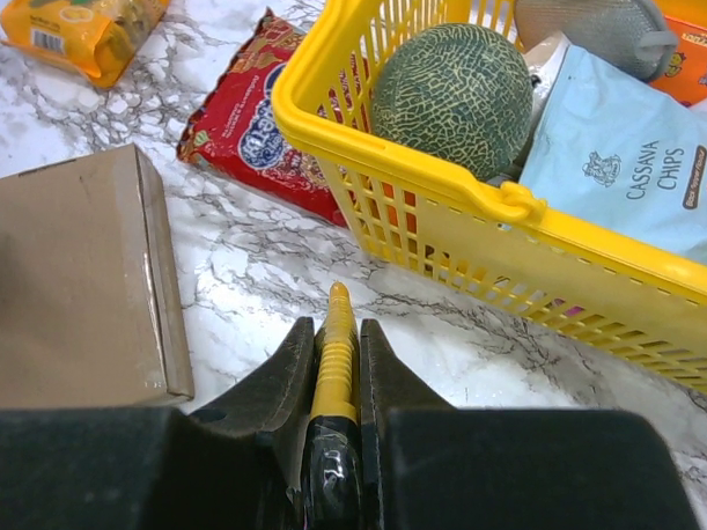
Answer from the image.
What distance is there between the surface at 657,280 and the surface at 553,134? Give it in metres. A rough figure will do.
0.18m
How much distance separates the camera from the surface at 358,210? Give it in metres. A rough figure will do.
0.36m
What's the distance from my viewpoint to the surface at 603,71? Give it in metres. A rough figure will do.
0.36m
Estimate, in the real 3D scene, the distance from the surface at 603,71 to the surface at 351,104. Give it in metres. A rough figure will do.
0.21m
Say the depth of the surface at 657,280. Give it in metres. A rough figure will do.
0.22m
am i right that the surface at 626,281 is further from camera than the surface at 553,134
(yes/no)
No
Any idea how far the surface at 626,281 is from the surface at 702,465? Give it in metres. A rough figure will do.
0.26m
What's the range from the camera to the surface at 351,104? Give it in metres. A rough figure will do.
0.36m
